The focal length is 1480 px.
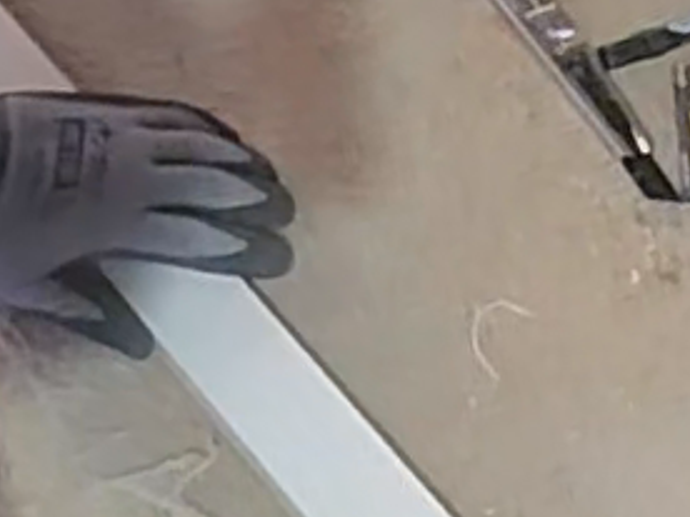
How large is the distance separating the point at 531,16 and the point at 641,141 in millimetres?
93

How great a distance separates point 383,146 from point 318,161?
0.113ft

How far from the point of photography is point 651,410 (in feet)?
2.21

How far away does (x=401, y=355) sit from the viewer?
676mm

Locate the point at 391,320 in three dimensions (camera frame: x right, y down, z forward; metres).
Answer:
(0.021, 0.029, 0.685)

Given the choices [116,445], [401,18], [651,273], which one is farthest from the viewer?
[401,18]

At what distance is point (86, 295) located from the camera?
662 millimetres

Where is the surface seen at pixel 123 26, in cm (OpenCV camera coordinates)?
(-11.5, -12.0, 76.3)

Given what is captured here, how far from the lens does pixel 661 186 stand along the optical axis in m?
0.73

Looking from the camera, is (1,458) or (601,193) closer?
(1,458)

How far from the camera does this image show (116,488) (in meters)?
0.64

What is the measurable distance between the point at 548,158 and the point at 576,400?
13.3 centimetres

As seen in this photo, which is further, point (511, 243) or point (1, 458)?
point (511, 243)

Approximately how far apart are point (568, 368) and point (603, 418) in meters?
0.03

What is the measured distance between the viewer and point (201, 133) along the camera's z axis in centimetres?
68.6

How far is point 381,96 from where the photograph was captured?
2.500 ft

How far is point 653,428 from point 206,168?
0.23 meters

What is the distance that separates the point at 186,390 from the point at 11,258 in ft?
0.32

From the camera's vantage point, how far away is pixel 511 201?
72.7 centimetres

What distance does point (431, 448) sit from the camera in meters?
0.65

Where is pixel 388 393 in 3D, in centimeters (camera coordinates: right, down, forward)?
(1.9, 6.1, 66.4)

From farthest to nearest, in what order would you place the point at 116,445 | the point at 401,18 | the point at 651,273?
the point at 401,18
the point at 651,273
the point at 116,445
